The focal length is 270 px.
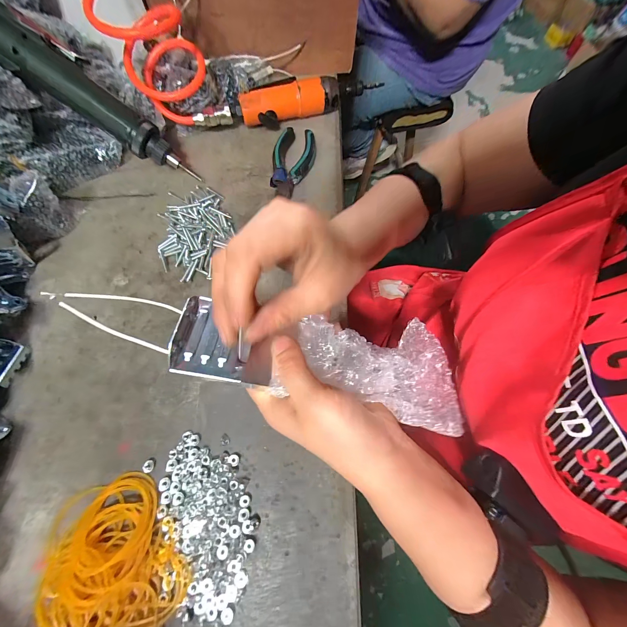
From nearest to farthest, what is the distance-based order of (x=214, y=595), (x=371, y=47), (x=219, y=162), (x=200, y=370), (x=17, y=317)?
(x=200, y=370)
(x=214, y=595)
(x=17, y=317)
(x=219, y=162)
(x=371, y=47)

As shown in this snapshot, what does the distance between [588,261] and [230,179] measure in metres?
0.37

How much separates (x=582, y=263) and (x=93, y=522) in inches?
15.88

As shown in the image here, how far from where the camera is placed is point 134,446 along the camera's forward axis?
0.795 feet

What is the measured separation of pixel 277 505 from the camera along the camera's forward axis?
225 millimetres

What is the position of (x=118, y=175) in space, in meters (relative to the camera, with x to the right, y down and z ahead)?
(-0.259, -0.183, 0.358)

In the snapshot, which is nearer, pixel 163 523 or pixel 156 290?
pixel 163 523

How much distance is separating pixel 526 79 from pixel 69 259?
8.247 feet

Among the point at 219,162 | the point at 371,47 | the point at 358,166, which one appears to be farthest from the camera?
the point at 358,166

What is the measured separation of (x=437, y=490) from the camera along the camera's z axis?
0.576ft

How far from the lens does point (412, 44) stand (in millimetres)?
681

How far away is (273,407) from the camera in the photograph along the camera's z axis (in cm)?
18.5

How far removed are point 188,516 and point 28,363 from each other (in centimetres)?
22.2

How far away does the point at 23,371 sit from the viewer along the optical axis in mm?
266

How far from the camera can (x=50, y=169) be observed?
0.32 meters

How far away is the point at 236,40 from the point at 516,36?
8.292ft

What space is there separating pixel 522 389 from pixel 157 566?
30.1 centimetres

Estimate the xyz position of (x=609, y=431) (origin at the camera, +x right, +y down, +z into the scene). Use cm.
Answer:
(16.9, 6.7, 15.3)

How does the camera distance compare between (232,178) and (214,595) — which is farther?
(232,178)

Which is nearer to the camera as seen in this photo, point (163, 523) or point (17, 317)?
point (163, 523)

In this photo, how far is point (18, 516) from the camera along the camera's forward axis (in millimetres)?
225

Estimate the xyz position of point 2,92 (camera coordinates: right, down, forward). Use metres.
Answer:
(-0.296, -0.211, 0.256)

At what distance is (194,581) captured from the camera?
0.667ft
